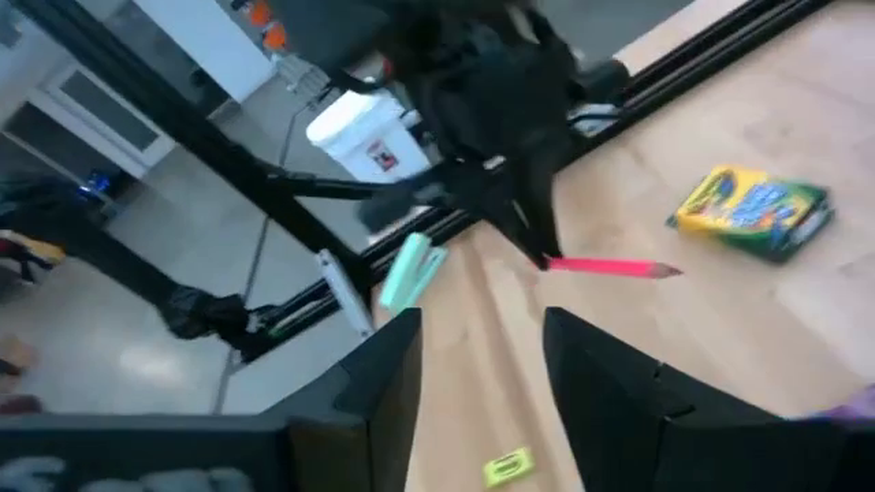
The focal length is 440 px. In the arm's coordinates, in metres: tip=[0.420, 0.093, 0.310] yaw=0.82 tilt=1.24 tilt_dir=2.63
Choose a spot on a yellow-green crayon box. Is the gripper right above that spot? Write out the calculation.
Yellow-green crayon box: at (763, 212)
Spot straight below the gripper: below the image
Gap right in the image ≈ 0.139 m
Gap up in the image ≈ 0.239 m
Image right, in the arm's axes = (cos(yaw), sin(yaw)) = (cos(0.82), sin(0.82)) = (0.682, 0.731)
Image up, in the arm's axes = (-sin(yaw), cos(yaw)) = (-0.731, 0.682)
Move = gap right × image right + gap up × image up = 0.139 × (0.682, 0.731) + 0.239 × (-0.731, 0.682) = (-0.080, 0.265) m
New position = tip + move = (0.420, 0.093) + (-0.080, 0.265) = (0.340, 0.358) m
Distance to move = √((-0.080)² + 0.265²) = 0.277 m
Lined up (within 0.02 m)? 0.277 ≥ 0.02, so no
